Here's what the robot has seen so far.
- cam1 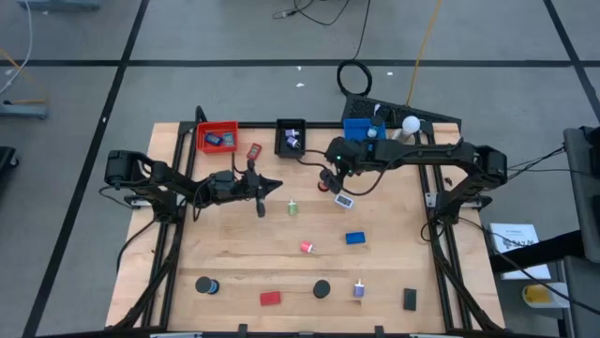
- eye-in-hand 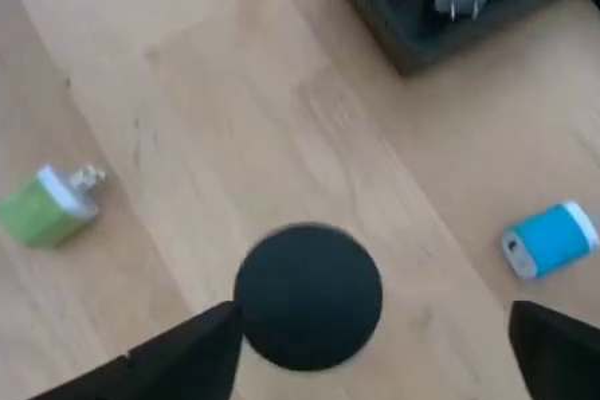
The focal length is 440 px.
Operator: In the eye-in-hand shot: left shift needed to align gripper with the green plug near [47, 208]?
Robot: Yes.
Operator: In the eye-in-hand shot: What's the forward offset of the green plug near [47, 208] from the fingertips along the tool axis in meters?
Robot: 0.103
